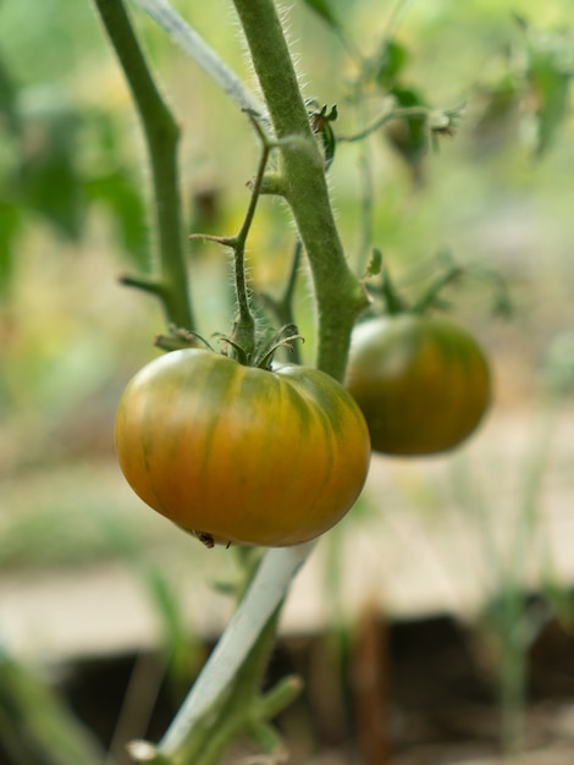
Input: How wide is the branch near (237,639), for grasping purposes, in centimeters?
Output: 1
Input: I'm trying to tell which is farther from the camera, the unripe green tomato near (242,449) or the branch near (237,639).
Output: branch
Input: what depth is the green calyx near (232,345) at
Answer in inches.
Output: 17
